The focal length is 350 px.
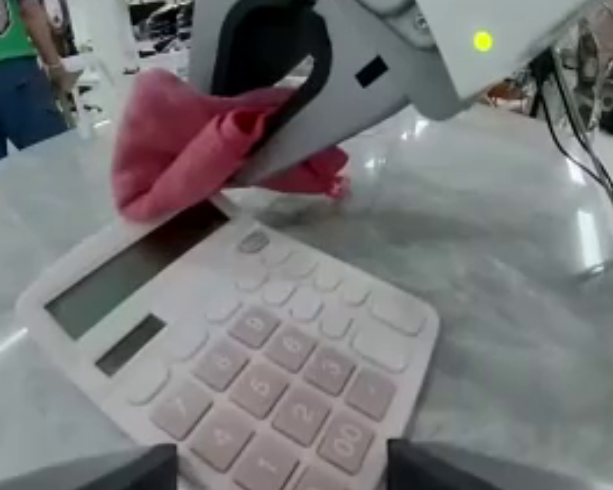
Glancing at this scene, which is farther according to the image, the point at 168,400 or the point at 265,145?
the point at 265,145

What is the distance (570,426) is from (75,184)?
411 mm

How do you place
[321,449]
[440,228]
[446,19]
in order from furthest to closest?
[440,228] > [321,449] > [446,19]

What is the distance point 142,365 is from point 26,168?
1.316 feet

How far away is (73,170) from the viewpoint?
0.33 meters

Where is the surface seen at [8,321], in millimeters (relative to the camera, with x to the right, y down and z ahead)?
(-170, 41, 156)

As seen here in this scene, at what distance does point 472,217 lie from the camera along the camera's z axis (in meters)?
0.26

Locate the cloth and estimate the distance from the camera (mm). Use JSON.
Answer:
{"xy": [212, 149], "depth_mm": 126}

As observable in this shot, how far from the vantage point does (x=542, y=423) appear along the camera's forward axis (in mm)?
120

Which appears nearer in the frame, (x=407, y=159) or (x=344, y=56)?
(x=344, y=56)

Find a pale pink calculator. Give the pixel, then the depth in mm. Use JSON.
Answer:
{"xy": [256, 372], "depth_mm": 117}

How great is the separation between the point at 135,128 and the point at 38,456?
0.463 feet

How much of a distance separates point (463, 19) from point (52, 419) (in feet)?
0.64

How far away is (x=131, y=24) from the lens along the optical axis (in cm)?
225.9

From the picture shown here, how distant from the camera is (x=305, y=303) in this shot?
14.6 cm

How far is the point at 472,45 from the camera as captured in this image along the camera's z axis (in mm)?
73

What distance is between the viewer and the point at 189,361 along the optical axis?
0.12 m

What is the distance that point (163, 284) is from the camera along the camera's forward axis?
141 mm

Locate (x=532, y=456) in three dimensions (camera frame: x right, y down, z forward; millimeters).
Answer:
(89, 79, 109)
